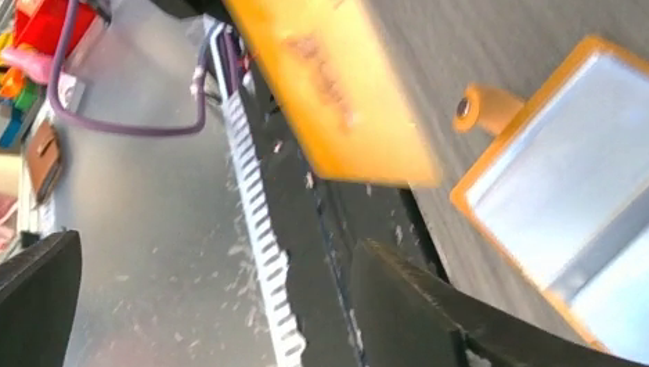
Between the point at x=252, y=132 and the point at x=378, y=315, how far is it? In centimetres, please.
approx. 36.2cm

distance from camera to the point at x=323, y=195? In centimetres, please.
approx. 41.0cm

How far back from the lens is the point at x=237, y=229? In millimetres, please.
approx. 460mm

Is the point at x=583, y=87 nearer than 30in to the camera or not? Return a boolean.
true

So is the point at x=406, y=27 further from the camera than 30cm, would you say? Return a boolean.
true

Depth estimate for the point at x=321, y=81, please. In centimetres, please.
approx. 17.4cm

